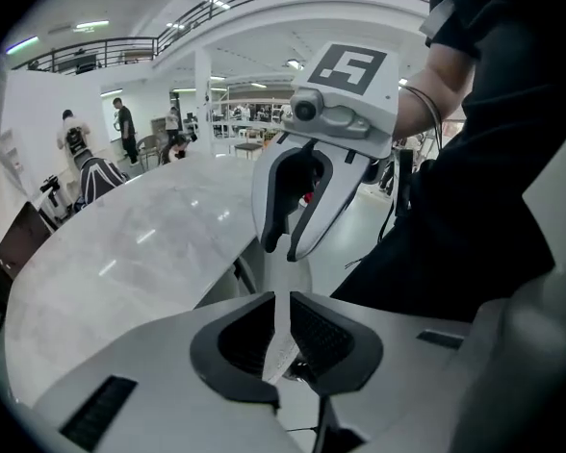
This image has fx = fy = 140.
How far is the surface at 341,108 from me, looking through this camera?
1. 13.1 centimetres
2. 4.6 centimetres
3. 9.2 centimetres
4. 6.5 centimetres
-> 3
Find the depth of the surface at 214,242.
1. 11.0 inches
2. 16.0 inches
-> 1
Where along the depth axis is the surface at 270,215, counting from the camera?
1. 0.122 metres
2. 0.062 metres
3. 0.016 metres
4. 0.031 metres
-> 1
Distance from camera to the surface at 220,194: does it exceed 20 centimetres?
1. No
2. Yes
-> 2
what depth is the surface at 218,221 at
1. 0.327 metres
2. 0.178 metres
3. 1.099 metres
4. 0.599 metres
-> 1
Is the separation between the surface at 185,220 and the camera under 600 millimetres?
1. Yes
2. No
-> 1
